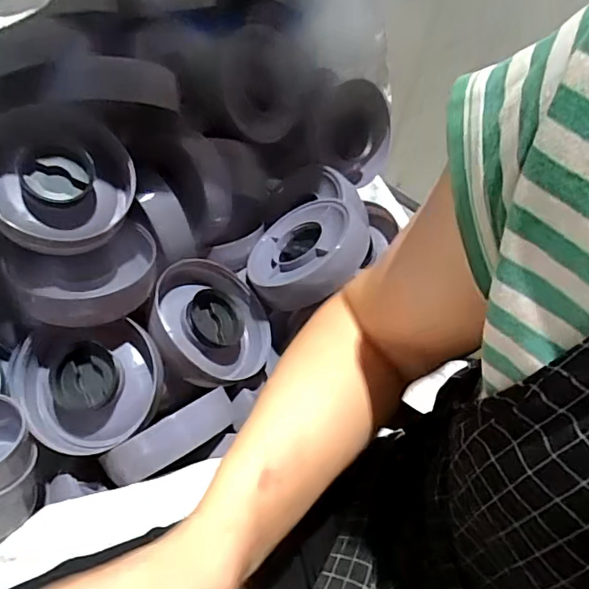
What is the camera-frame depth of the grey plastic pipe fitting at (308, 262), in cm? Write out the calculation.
Opposite edges: (256, 293), (365, 210)
Real size parallel to the image plane ~ 17.5 cm
Size in the image = sqrt((365 - 256)**2 + (293 - 210)**2) = 137 px
Focal length ~ 520 px
Distance = focal length * real size / size in the image = 520 * 17.5 / 137 = 66.4 cm
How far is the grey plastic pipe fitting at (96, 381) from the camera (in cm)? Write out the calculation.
Opposite edges: (7, 383), (164, 383)
Real size parallel to the image plane ~ 17.3 cm
Size in the image = 164 - 7 = 157 px
Distance = focal length * real size / size in the image = 520 * 17.3 / 157 = 57.3 cm
